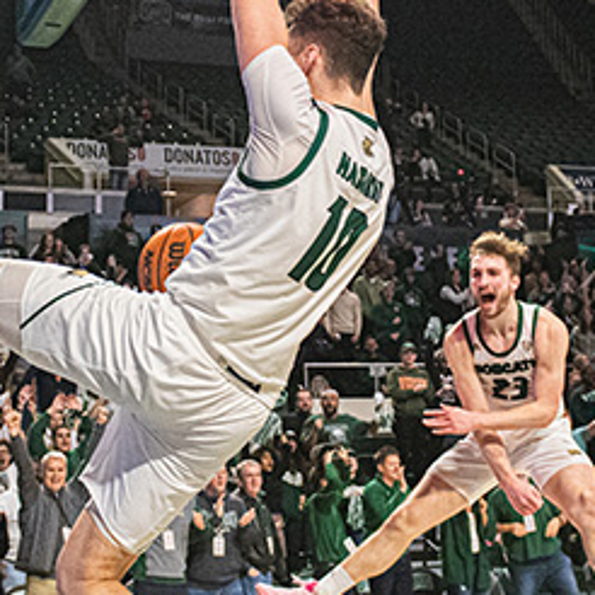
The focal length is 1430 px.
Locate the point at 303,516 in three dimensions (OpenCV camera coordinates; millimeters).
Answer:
(42, 1939, 12993)

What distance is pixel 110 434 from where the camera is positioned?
4355 millimetres

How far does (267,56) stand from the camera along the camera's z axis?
13.3 feet

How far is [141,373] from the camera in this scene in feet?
13.1

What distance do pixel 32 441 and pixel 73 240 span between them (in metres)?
6.50

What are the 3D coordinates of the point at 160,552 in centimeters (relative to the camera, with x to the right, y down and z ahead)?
(-105, 194, 1103)

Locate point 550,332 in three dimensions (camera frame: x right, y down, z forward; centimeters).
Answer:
(98, 13, 576)

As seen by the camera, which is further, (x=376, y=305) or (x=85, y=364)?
(x=376, y=305)

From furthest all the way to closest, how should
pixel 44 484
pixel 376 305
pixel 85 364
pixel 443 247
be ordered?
pixel 443 247, pixel 376 305, pixel 44 484, pixel 85 364

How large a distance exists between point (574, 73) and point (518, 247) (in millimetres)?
29804

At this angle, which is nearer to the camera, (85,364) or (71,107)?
(85,364)

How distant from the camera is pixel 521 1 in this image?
1415 inches

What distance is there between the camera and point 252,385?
4.18 meters

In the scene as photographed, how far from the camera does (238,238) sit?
4.10 metres

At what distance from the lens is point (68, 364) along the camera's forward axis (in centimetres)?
403

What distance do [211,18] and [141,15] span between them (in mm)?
1706

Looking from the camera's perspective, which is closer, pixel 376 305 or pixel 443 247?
pixel 376 305

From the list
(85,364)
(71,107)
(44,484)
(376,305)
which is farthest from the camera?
(71,107)

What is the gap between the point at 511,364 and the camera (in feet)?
19.0

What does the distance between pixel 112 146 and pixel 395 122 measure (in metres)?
6.96

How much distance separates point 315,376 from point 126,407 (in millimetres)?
12390

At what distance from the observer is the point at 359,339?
17.3 metres

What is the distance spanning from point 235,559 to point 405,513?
19.7 ft
